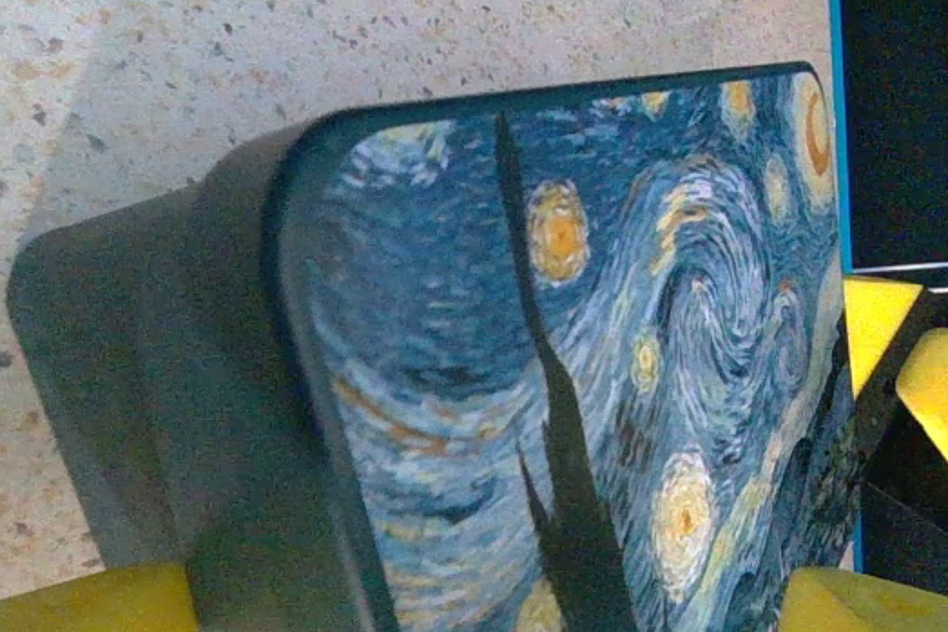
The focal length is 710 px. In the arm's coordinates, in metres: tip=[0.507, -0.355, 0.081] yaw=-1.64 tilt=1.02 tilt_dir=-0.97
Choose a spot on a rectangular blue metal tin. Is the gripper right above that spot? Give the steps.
Rectangular blue metal tin: at (622, 413)
Spot straight below the gripper: (486, 600)
Gap right in the picture: about 0.013 m
Gap up in the picture: about 0.025 m
Picture right, in the arm's axes = (cos(yaw), sin(yaw)) = (cos(-1.64), sin(-1.64)) = (-0.069, -0.998)
Picture up, in the arm's axes = (-sin(yaw), cos(yaw)) = (0.998, -0.069)
Move = gap right * picture right + gap up * picture up = 0.013 * (-0.069, -0.998) + 0.025 * (0.998, -0.069) = (0.024, -0.015) m
New position = tip + move = (0.507, -0.355) + (0.024, -0.015) = (0.531, -0.370) m
Distance to move = sqrt(0.024^2 + (-0.015)^2) = 0.028 m
Lined up (within 0.02 m)? 0.028 >= 0.02, so no
